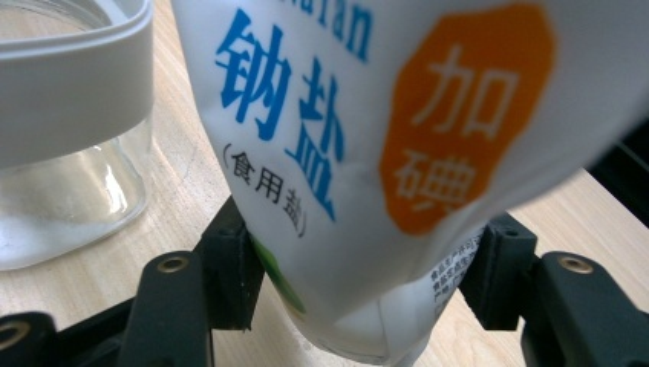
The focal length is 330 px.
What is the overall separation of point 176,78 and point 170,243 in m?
0.118

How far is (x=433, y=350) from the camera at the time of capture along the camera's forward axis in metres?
0.183

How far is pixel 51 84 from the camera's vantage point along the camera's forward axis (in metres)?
0.076

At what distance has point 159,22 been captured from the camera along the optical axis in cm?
24.4

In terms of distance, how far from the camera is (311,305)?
7.0 centimetres

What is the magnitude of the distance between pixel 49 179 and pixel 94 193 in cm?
1.9

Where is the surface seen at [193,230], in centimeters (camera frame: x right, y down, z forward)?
(-6.5, 2.4, 16.7)

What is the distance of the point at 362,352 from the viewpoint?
7.4cm

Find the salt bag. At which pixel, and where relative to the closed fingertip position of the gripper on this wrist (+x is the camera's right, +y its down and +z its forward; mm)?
(368,129), offset (-3, -14, -67)

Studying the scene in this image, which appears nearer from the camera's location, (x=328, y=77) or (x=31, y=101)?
(x=328, y=77)

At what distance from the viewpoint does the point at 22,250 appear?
0.132 metres

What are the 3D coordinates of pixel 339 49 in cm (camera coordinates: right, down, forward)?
(0.2, -1.7, 4.2)

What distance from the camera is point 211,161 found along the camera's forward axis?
7.64 inches

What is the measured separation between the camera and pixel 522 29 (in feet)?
0.120

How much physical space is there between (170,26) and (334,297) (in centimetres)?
25.5

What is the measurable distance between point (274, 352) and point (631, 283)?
343 millimetres

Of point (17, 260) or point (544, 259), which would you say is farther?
point (17, 260)

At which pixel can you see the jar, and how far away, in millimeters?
(68, 146), 92 millimeters

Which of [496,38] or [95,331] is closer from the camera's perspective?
[496,38]
